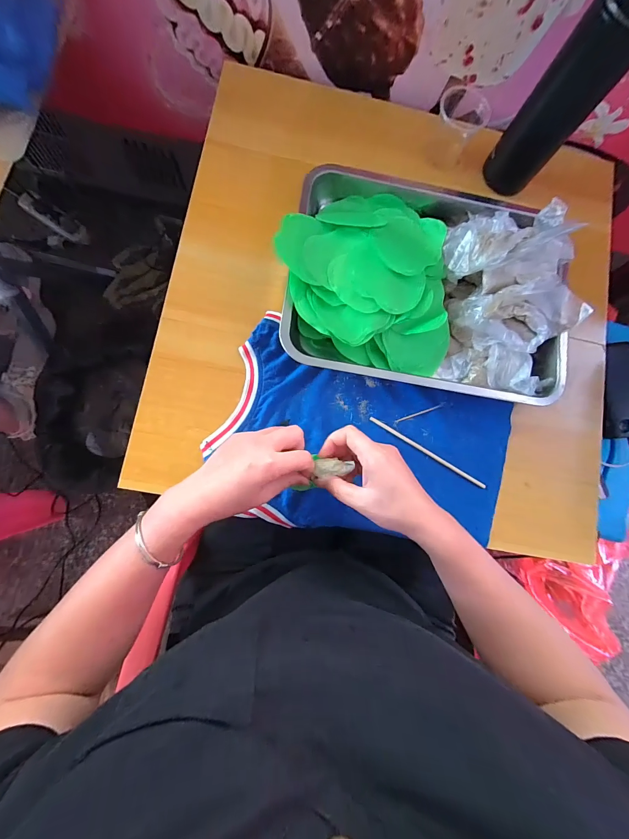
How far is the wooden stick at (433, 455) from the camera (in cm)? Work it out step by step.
Edge pixels: (369, 417), (485, 488)
Actual size ≈ 16.7 cm
Apparent size = √((485 - 369)² + (488 - 417)²) = 136 px
Focal length ≈ 330 px
Distance from the camera = focal length × actual size / apparent size = 330 × 16.7 / 136 = 40.5 cm
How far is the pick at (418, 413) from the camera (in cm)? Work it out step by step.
Edge pixels: (393, 423), (444, 403)
Actual size ≈ 6.8 cm
Apparent size = √((444 - 393)² + (423 - 403)²) = 55 px
Distance from the camera = focal length × actual size / apparent size = 330 × 6.8 / 55 = 40.8 cm
